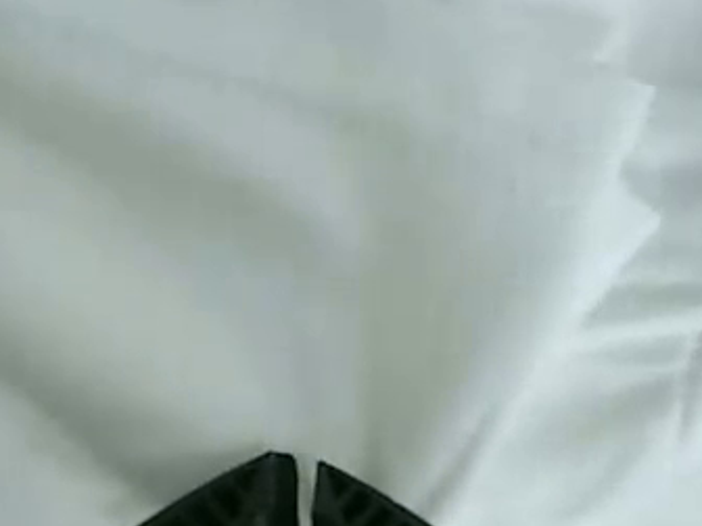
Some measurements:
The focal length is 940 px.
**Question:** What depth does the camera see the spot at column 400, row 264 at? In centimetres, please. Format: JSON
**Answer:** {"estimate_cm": 13.5}

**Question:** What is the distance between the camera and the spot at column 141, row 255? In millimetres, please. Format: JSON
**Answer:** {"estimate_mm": 134}

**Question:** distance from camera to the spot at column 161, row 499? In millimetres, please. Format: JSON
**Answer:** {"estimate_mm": 144}

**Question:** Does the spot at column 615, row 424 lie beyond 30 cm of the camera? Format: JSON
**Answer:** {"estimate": false}

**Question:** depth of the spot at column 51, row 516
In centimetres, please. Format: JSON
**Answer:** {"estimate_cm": 14.4}

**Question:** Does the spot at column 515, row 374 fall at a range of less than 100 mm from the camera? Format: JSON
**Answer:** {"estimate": false}

